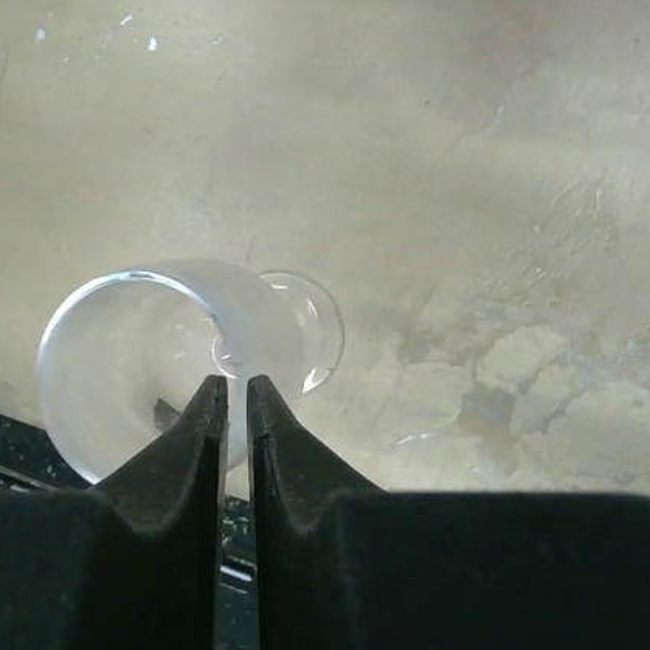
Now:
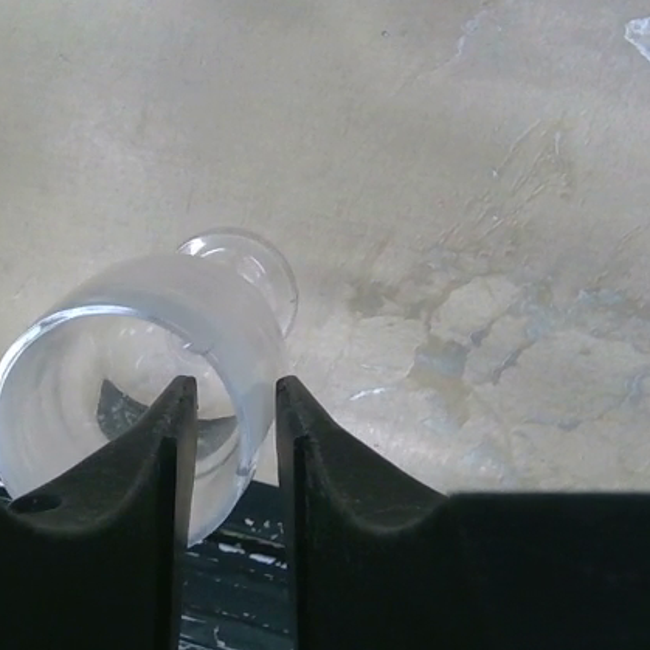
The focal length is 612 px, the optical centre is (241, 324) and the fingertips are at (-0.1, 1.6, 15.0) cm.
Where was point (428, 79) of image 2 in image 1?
[471, 143]
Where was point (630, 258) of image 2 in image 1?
out of view
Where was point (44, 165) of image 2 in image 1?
[124, 221]
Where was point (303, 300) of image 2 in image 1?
[352, 344]
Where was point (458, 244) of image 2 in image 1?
[502, 294]
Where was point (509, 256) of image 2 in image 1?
[554, 307]
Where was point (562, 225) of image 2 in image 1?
[607, 277]
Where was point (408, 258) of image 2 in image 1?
[454, 307]
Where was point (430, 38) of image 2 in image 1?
[471, 106]
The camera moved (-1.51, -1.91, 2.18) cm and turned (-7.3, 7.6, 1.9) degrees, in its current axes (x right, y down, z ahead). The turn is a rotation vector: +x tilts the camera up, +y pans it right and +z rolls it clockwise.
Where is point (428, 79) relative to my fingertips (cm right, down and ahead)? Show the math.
Same point in image 1: (471, 143)
Lens distortion: small
With the camera's turn undone = (471, 143) rotated by (7.3, -7.6, -1.9) degrees = (383, 57)
Disparity in x = 383 - 428 = -45 px
Pixels from centre = 383 - 241 = 142 px
Depth = (focal length * move right - pixels from centre * move ahead) / disparity = (612 * (-1.51) - 142 * 2.18) / (-45) = (-924.12 - 309.56) / (-45) = -1233.68 / (-45) = 27.4 cm
Right of the camera = (x - centre x) * depth / focal length = (428 - 241) * 27.4 / 612 = 8.4 cm
Down from the camera = (y - centre y) * depth / focal length = (79 - 324) * 27.4 / 612 = -11.0 cm
From the fingertips = (right, down, depth) - fingertips = (8.4, -11.0, 27.4) - (-0.1, 1.6, 15.0) = (8.5, -12.6, 12.4) cm
If I closed now, would that point be between the fingertips? no
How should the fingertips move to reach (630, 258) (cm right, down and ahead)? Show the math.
Same point in image 1: out of view, so can't triangulate
Depth by eye: about 27.7 cm
Right of the camera: about 17.9 cm
Down from the camera: about -3.1 cm
From the fingertips = (right, down, depth) - fingertips = (17.9, -3.1, 27.7) - (-0.1, 1.6, 15.0) = (18.0, -4.7, 12.7) cm
If I closed now, would that point be between the fingertips? no
